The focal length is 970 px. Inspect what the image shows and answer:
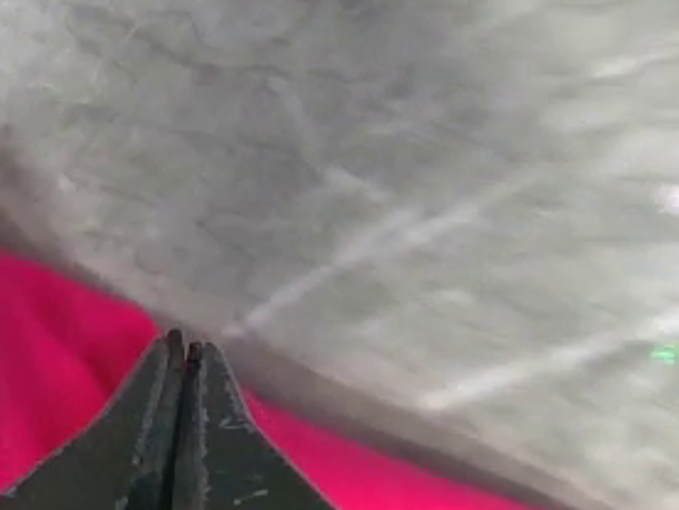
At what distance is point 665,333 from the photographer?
216 mm

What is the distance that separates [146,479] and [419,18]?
0.324ft

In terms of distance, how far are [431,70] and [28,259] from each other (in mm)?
79

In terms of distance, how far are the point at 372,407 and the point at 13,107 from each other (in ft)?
0.327

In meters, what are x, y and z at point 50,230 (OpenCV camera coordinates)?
(-0.051, -0.004, 0.167)

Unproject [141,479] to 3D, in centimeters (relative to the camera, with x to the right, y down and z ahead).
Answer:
(-1.9, 2.1, 9.0)

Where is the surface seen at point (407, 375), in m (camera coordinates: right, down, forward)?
(0.014, 0.025, 0.206)

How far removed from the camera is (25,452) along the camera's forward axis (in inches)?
6.52

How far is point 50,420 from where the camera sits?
170 mm

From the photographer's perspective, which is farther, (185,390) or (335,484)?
(335,484)

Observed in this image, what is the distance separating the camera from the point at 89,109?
0.156 meters

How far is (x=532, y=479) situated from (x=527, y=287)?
0.189 ft

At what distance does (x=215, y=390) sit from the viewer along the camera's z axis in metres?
0.119

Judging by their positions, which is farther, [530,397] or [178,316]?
[530,397]

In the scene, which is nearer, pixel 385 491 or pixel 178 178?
pixel 178 178

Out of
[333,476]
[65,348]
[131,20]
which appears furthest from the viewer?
[333,476]

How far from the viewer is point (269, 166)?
0.170 m

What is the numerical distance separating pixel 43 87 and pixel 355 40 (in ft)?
0.171

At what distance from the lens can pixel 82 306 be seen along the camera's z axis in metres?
0.173

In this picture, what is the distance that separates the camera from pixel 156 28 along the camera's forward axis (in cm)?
15.2

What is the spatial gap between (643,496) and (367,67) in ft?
0.460

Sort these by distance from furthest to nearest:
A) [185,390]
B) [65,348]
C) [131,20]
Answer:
[65,348]
[131,20]
[185,390]

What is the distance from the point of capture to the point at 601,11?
6.67 inches
